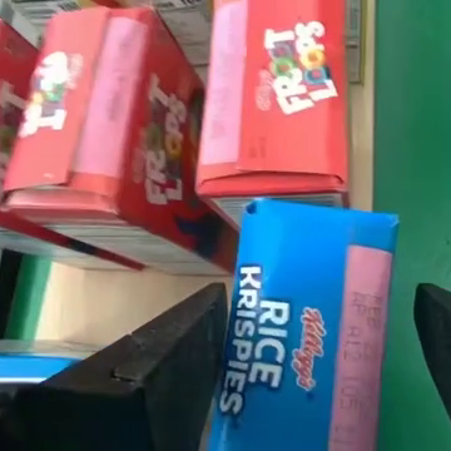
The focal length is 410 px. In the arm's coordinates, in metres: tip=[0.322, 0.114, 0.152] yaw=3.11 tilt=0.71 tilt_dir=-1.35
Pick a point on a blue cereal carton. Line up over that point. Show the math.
Blue cereal carton: pixel (308, 317)
Going straight down, the gripper lands at: (322, 300)
Gap right in the picture ≈ -0.001 m
Gap up in the picture ≈ -0.007 m
Picture right, in the arm's axes = (cos(yaw), sin(yaw)) = (cos(3.11), sin(3.11)) = (-1.000, 0.032)
Picture up, in the arm's axes = (-sin(yaw), cos(yaw)) = (-0.032, -1.000)
Move = gap right × picture right + gap up × picture up = -0.001 × (-1.000, 0.032) + (-0.007) × (-0.032, -1.000) = (0.001, 0.007) m
Target = tip + move = (0.322, 0.114) + (0.001, 0.007) = (0.323, 0.121) m
Length of the move = √(0.001² + 0.007²) = 0.007 m
Already lined up (within 0.02 m)? 0.007 < 0.02, so yes
